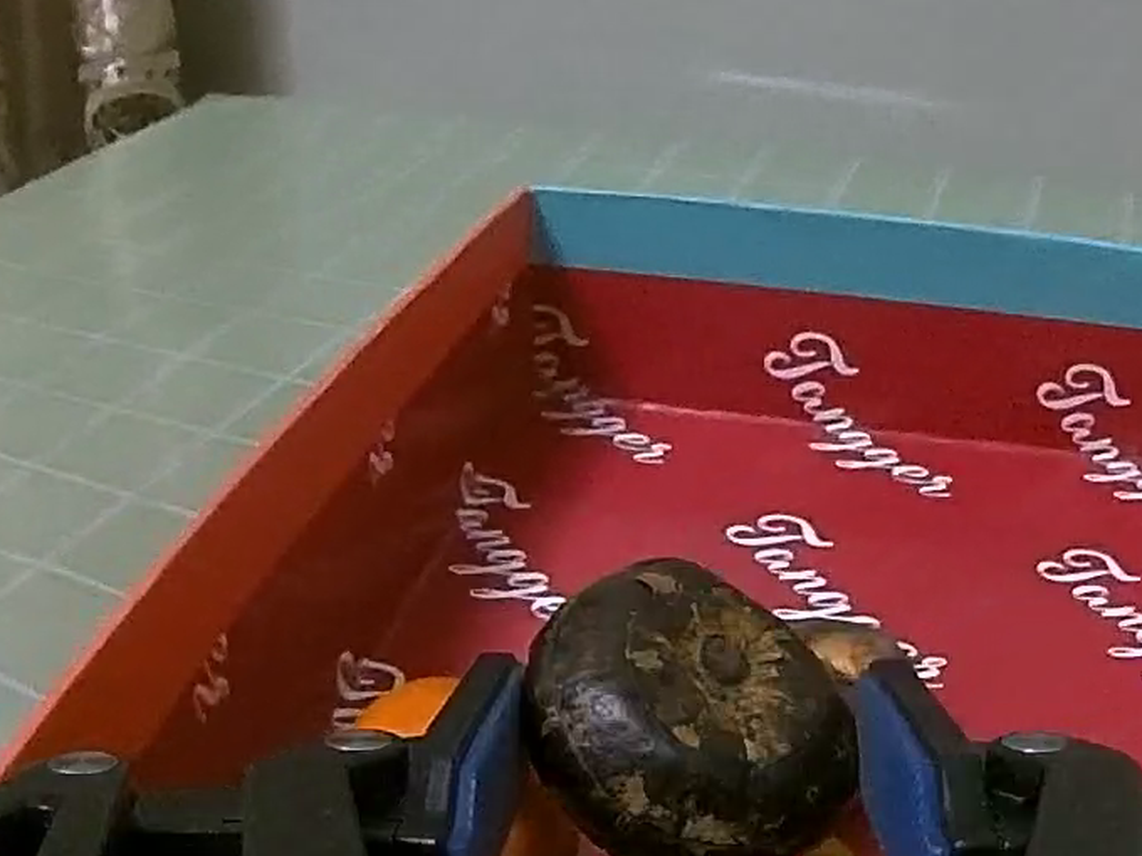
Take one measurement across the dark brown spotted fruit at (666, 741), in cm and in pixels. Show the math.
Physical size ≈ 3.2 cm
Opposite edges: (576, 819), (794, 634)
Size in the image = √((794 − 576)² + (819 − 634)²) = 286 px
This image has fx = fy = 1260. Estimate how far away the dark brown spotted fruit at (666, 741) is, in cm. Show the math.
Distance from the camera = focal length × physical size / size in the image = 1260 × 3.2 / 286 = 14.1 cm
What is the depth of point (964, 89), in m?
0.558
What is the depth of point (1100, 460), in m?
0.309
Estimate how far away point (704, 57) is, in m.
0.598
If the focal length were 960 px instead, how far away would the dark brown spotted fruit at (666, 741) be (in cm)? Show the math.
Distance from the camera = focal length × physical size / size in the image = 960 × 3.2 / 286 = 10.7 cm
